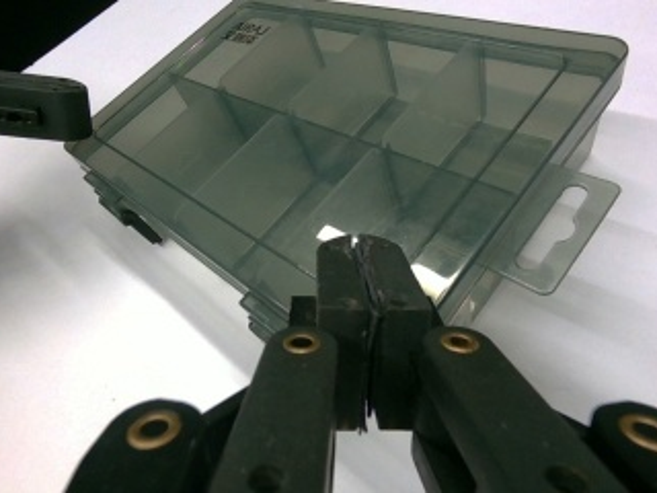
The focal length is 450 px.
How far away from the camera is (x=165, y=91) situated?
21.8cm

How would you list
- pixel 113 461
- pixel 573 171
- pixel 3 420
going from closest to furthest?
pixel 113 461
pixel 573 171
pixel 3 420

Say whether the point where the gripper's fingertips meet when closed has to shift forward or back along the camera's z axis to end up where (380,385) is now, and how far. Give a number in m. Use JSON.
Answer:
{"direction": "back", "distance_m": 0.033}

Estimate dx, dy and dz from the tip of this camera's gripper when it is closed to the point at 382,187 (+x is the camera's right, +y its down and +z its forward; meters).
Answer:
(0.012, -0.026, 0.036)

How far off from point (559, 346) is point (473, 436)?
3.99 inches

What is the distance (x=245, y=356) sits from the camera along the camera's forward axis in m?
0.170

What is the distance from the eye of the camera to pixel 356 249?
10.0 centimetres

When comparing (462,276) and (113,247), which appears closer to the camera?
(462,276)

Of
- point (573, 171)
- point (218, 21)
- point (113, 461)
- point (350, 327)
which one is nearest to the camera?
point (113, 461)

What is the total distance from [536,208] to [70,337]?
0.199 meters

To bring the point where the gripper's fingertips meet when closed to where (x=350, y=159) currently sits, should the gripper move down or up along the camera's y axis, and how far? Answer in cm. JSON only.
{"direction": "up", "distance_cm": 4.0}

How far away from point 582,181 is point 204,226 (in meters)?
0.117

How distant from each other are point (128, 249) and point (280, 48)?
128mm

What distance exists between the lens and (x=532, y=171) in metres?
0.125

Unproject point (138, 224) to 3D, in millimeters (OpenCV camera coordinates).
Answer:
(-87, -10, 202)

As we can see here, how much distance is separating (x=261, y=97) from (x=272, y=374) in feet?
0.627

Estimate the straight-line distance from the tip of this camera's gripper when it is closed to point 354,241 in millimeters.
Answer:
10

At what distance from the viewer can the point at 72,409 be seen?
17.8 centimetres

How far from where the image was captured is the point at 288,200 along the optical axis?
0.199 meters

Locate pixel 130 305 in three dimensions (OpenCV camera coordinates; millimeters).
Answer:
(-91, 27, 202)

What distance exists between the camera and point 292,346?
0.235ft

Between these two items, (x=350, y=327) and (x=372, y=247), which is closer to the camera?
(x=350, y=327)

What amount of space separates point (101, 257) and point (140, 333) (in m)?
0.060

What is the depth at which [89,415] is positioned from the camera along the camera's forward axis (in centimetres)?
17.4

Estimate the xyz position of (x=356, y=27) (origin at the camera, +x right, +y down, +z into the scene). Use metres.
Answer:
(0.013, -0.102, 0.208)

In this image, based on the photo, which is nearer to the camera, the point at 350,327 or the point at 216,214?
the point at 350,327

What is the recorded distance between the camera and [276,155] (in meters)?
0.183
